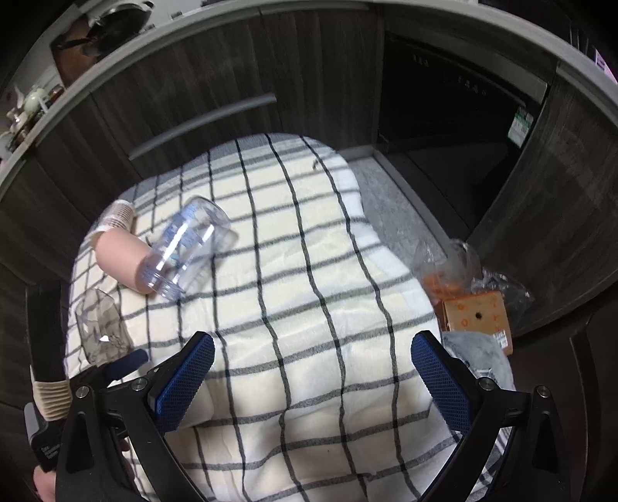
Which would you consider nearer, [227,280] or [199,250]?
[199,250]

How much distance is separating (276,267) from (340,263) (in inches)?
2.95

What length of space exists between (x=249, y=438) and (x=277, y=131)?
933 mm

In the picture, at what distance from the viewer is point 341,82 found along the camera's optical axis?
0.683 metres

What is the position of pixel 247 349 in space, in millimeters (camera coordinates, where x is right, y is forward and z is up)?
(-70, 235, -88)

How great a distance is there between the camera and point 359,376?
212 millimetres

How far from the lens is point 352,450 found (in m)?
0.176

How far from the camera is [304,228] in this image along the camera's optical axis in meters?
0.304

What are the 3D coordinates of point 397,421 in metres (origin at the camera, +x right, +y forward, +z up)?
(0.083, 0.186, -0.152)

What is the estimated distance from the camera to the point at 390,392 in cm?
20.2

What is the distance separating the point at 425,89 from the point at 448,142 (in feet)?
0.594

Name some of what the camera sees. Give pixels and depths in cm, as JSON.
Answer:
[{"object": "cloth", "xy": [301, 270], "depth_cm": 27.5}, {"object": "orange box", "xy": [475, 313], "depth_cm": 44.6}]

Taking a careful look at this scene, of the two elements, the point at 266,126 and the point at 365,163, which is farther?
the point at 365,163

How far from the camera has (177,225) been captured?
23.7cm

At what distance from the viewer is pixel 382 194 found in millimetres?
970

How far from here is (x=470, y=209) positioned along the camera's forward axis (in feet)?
1.873

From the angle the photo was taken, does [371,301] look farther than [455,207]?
No

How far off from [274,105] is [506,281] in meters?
0.927
